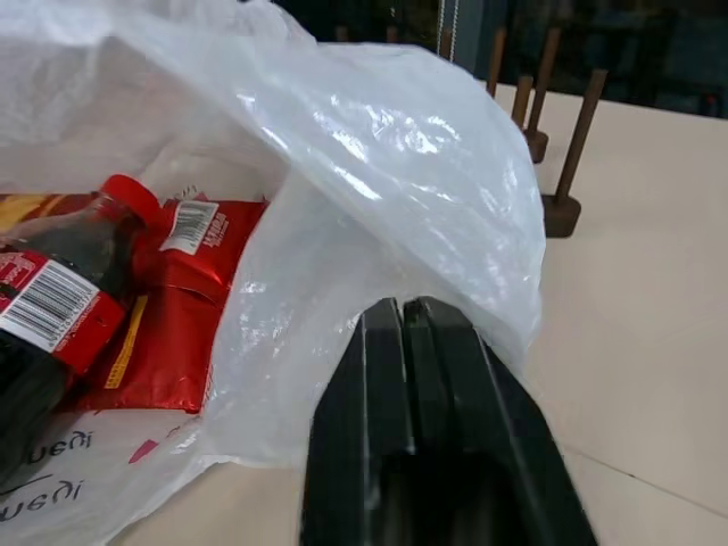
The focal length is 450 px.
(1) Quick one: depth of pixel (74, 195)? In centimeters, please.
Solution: about 22.8 centimeters
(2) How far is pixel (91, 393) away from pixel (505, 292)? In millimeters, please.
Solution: about 168 millimeters
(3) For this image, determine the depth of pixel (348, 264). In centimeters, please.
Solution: about 11.6 centimeters
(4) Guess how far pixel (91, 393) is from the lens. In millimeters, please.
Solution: about 179 millimeters
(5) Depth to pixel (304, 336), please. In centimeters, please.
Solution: about 12.5 centimeters
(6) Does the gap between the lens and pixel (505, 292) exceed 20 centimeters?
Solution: no
